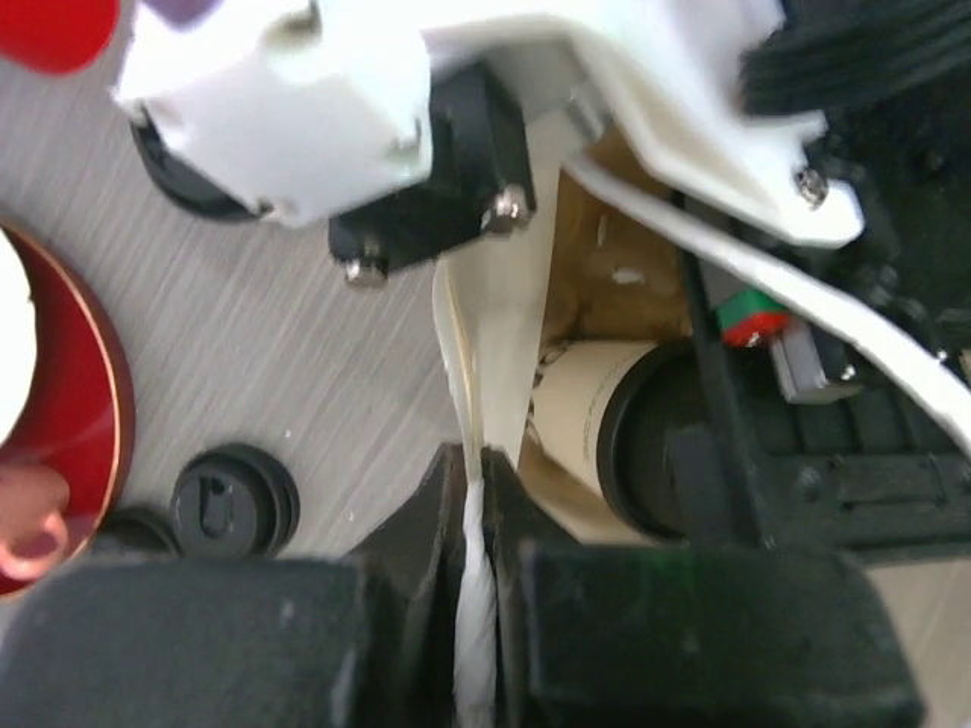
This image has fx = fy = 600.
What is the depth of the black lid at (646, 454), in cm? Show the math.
Actual span ≈ 7.6 cm
Edges: (633, 524), (669, 343)
Apparent span = √((669 - 633)² + (524 - 343)²) = 185 px
Distance from the camera = focal length × actual span / apparent span = 600 × 7.6 / 185 = 24.6 cm
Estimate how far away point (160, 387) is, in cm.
43.1
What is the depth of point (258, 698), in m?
0.029
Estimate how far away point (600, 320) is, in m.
0.354
